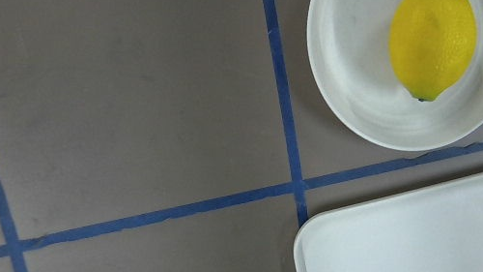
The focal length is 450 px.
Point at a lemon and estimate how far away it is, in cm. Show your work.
Position in the image: (432, 36)
Opposite edges: (402, 1), (461, 74)
Size in the image = √((461 - 402)² + (74 - 1)²) = 94 px
Real size ≈ 7.3 cm
Distance = focal length · real size / size in the image = 450 · 7.3 / 94 = 34.9 cm
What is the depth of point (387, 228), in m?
0.420
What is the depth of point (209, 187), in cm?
38.4
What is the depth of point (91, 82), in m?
0.353
